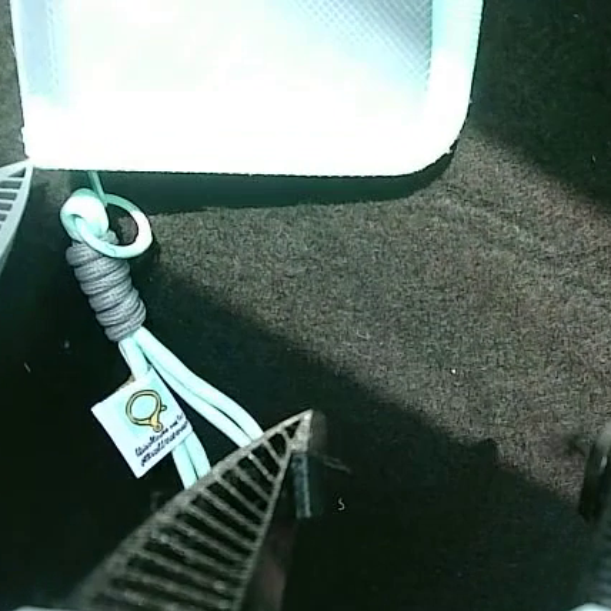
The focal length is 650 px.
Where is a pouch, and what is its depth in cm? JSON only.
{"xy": [241, 72], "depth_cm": 19.9}
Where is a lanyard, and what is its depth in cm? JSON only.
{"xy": [179, 423], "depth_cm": 23.8}
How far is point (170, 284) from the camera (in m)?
0.223
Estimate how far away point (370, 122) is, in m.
0.204
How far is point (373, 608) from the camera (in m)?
0.269
